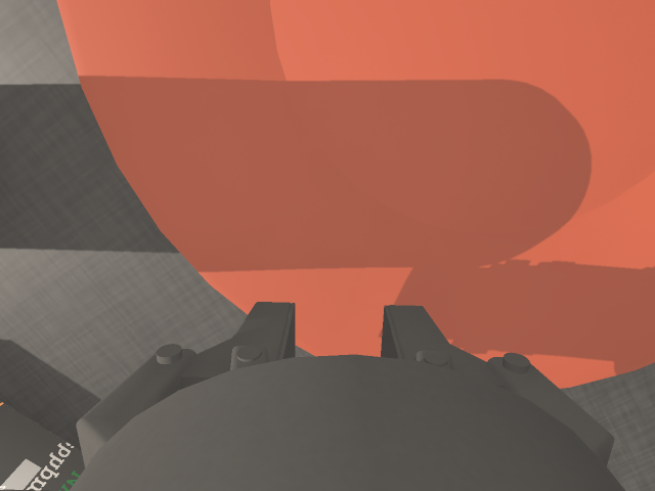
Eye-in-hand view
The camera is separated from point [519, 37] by 117 mm.
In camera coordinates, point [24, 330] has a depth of 148 mm.
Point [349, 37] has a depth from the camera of 117 mm.
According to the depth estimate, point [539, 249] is 134 mm from the camera.
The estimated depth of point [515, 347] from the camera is 134 mm.
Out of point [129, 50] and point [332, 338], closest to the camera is point [129, 50].
